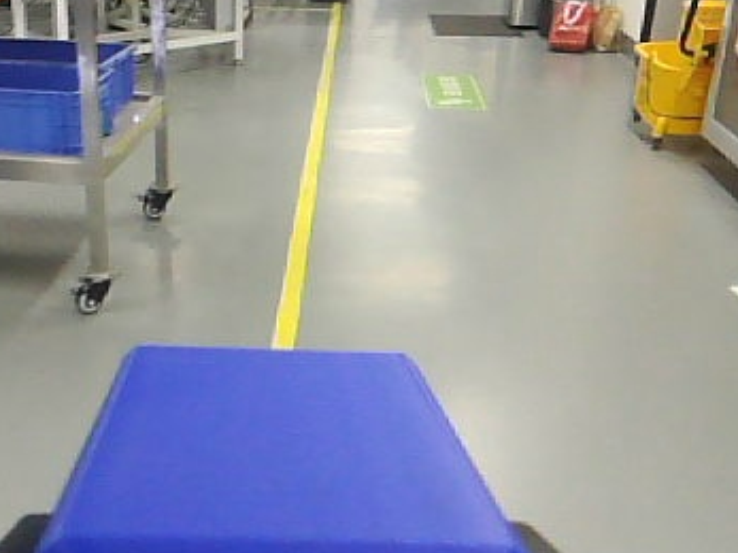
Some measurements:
What depth does the camera see the spot at (668,443) at (m)?
2.18 metres

I need to know which of the spot at (681,441) and the spot at (375,317) is farther from the camera.
the spot at (375,317)

Estimate the distance between the camera and the spot at (722,264). (in m)
3.10 metres

Kindly provide the distance between the spot at (375,317) and the spot at (730,396). (in m)
0.83 metres

How far off is the spot at (730,396) from whoever took this picture (m)?
2.38 metres

Find the real distance, not the image one, between the spot at (681,441) and the spot at (722,264). (in m)
1.05 metres

